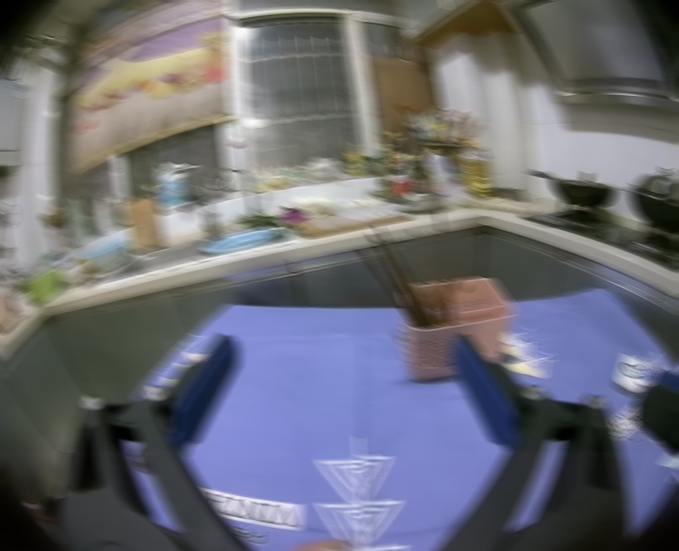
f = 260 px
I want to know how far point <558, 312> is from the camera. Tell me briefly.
17.6 in from the camera.

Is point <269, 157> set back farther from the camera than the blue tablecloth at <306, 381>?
Yes

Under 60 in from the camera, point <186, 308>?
Yes

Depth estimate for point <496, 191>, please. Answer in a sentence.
Its depth is about 44.1 in.

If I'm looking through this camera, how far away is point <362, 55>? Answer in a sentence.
It's 44.9 in away.

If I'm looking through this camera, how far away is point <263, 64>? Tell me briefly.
Close to 45.4 in.

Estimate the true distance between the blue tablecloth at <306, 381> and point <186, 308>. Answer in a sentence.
That's roughly 21.1 in.

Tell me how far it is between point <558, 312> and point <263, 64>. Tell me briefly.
Straight line: 70.0 in.

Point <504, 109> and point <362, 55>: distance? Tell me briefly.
approx 33.5 in

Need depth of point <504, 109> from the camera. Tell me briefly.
Maybe 39.7 in.

